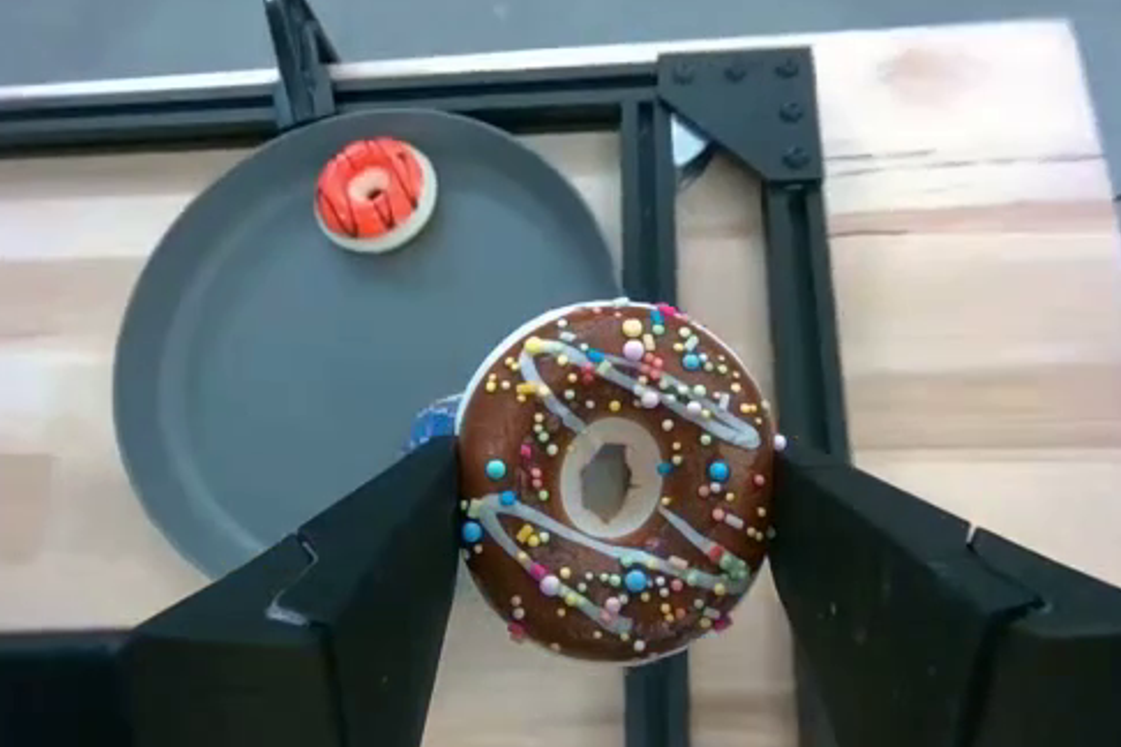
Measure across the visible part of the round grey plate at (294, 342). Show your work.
Actual span ≈ 19.1 cm
Edges: (122, 458), (530, 152)
Span in pixels = √((530 - 122)² + (458 - 152)²) = 510 px
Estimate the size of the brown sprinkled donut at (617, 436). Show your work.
Actual span ≈ 4.6 cm
Edges: (593, 657), (635, 302)
Span in pixels = √((635 - 593)² + (657 - 302)²) = 357 px
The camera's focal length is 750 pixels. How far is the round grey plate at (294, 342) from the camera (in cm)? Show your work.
Depth = focal length × actual span / span in pixels = 750 × 19.1 / 510 = 28.1 cm
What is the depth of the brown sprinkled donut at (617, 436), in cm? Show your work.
Depth = focal length × actual span / span in pixels = 750 × 4.6 / 357 = 9.7 cm
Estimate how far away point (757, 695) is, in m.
0.24
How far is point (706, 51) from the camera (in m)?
0.30
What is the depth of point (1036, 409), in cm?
26.4
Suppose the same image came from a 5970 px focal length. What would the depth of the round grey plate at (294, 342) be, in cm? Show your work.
Depth = focal length × actual span / span in pixels = 5970 × 19.1 / 510 = 223.6 cm
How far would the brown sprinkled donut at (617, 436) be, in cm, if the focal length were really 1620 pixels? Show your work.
Depth = focal length × actual span / span in pixels = 1620 × 4.6 / 357 = 20.9 cm
